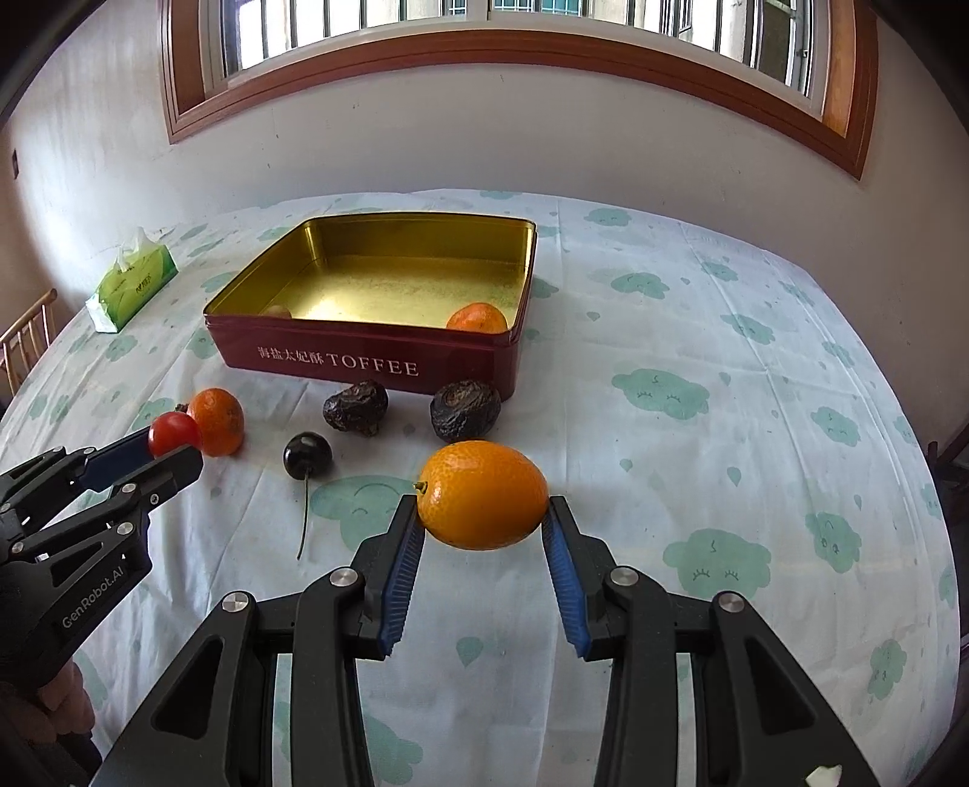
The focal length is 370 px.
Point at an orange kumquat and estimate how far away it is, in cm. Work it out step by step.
Location: (483, 503)
Edge pixels: (416, 495), (549, 495)
Apparent size = 549 - 416 = 133 px
Physical size ≈ 4.0 cm
Distance = focal length × physical size / apparent size = 370 × 4.0 / 133 = 11.1 cm
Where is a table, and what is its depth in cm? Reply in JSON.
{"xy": [757, 388], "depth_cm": 23.9}
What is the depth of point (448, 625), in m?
0.143
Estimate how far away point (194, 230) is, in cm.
50.2
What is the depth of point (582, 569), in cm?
7.9
